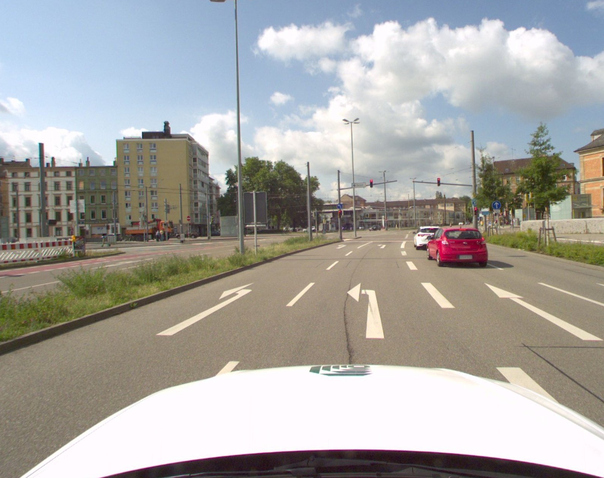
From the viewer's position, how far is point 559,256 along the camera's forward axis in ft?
47.9

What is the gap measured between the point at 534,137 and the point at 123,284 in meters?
18.7

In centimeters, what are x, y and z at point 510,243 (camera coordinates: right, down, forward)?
(1232, 26, 2072)

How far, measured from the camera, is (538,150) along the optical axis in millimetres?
16990

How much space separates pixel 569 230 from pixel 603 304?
3297 cm

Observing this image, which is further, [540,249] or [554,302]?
[540,249]

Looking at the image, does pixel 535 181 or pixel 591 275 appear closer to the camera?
pixel 591 275

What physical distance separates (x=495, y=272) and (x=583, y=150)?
5135cm

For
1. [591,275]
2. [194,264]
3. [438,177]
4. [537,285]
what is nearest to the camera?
[537,285]

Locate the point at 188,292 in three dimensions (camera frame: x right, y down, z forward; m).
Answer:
(-2.65, 1.24, 9.14)

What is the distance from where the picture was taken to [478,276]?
10.3m

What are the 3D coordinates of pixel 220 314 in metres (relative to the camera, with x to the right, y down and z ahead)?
(-1.39, 1.30, 6.71)

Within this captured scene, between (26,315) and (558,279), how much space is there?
466 inches

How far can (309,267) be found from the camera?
1364 cm

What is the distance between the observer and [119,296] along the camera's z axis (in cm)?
830

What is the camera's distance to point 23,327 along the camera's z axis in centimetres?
570

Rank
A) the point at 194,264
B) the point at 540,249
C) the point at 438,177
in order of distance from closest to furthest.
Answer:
the point at 194,264
the point at 540,249
the point at 438,177

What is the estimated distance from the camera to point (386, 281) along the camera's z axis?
9.80m

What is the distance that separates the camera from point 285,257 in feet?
59.1

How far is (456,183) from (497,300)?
3242 cm

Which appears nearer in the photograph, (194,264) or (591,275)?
(591,275)

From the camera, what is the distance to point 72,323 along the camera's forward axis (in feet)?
20.1

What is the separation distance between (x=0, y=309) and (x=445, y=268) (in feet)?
38.2
